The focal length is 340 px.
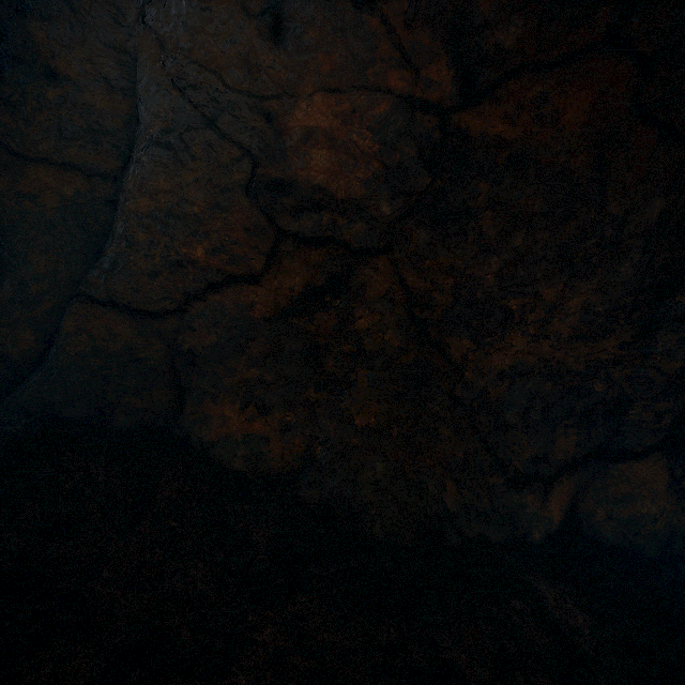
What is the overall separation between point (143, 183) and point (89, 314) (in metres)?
1.45

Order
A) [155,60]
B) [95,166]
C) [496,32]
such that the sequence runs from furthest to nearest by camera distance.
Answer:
[95,166] > [155,60] > [496,32]

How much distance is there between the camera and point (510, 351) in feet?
13.1

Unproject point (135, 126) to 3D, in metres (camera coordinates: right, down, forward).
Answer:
(-2.22, -2.31, 3.67)

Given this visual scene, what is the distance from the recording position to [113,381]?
123 inches

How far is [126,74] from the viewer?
345cm

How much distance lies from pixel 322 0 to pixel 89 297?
11.4 feet

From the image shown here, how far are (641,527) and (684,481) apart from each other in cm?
77

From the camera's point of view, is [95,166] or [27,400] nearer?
[27,400]

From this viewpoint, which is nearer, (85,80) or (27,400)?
(27,400)

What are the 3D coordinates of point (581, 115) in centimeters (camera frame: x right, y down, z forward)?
(199, -189, 285)

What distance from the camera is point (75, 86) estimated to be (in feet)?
11.4

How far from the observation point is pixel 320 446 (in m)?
3.36

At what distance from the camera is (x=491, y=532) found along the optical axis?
3391 millimetres

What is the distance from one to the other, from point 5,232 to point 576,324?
6142mm

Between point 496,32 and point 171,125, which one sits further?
point 171,125

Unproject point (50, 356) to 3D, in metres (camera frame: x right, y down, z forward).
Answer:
(-2.73, 0.14, 3.21)

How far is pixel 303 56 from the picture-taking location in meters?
3.22

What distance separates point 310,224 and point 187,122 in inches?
61.5

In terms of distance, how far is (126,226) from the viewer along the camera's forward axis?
3.61m

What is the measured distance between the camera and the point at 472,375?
153 inches

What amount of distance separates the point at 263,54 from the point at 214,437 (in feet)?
12.1

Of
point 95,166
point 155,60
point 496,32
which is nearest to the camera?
point 496,32
